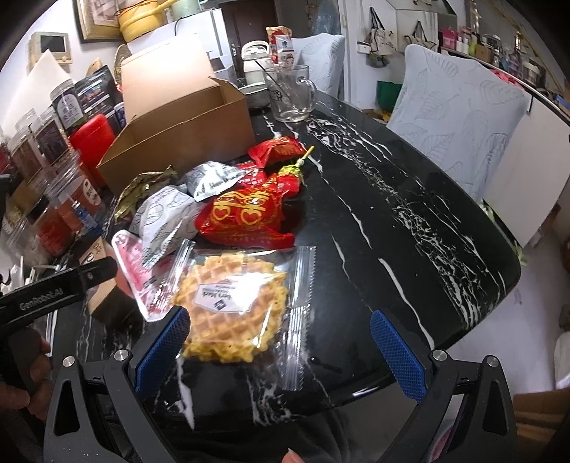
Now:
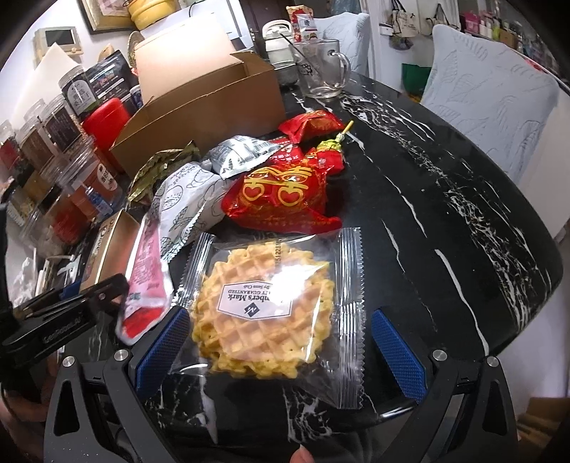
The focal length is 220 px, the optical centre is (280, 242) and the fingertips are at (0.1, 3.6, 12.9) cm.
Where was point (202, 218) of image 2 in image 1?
[179, 234]
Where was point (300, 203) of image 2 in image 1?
[258, 223]
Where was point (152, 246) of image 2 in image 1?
[135, 256]
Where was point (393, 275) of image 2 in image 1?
[338, 281]
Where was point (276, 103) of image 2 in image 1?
[246, 129]
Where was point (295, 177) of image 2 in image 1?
[255, 200]
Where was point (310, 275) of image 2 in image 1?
[268, 281]
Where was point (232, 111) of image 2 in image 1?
[208, 136]
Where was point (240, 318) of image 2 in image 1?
[210, 311]
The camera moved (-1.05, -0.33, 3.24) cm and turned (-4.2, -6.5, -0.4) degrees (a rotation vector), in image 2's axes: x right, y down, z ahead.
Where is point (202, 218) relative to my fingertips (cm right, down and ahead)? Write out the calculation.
In image 1: (179, 234)
Lens distortion: small
With the camera's turn undone = (179, 234) rotated by (4.2, 6.5, 0.4) degrees = (208, 218)
Parallax in x = 208 - 202 = 6 px, too small to triangulate
Depth by eye ≈ 16.9 cm
Right of the camera ≈ -6.3 cm
Down from the camera ≈ -1.9 cm
From the fingertips = (right, down, depth) - fingertips = (-6.3, -1.9, 16.9) - (0.1, 3.6, 12.9) = (-6.4, -5.5, 4.0) cm
Would closing now pinch that exact spot? no
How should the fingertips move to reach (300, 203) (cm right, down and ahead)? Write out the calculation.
In image 1: (258, 223)
Lens distortion: small
With the camera's turn undone = (258, 223) rotated by (4.2, 6.5, 0.4) degrees = (283, 207)
Parallax in x = 283 - 300 = -17 px
Pixels from centre = 283 - 280 = 3 px
Depth = (focal length · move right - pixels from centre · move ahead) / parallax = (220 · (-1.05) - 3 · 3.24) / (-17) = (-231 - 9.72) / (-17) = -240.72 / (-17) = 14.2 cm
Right of the camera = (x - centre x) · depth / focal length = (300 - 280) · 14.2 / 220 = 1.3 cm
Down from the camera = (y - centre y) · depth / focal length = (203 - 242) · 14.2 / 220 = -2.5 cm
From the fingertips = (right, down, depth) - fingertips = (1.3, -2.5, 14.2) - (0.1, 3.6, 12.9) = (1.2, -6.1, 1.3) cm
Would closing now pinch that exact spot? no
